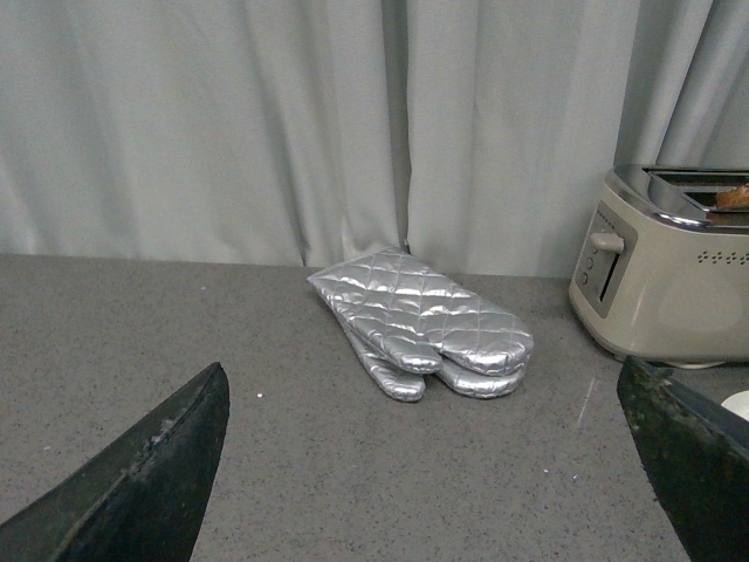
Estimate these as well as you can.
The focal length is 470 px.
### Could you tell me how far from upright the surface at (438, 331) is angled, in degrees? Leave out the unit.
77

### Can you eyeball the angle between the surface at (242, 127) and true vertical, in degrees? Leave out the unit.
2

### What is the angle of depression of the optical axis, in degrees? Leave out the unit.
31

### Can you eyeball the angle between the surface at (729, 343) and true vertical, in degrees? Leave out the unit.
5

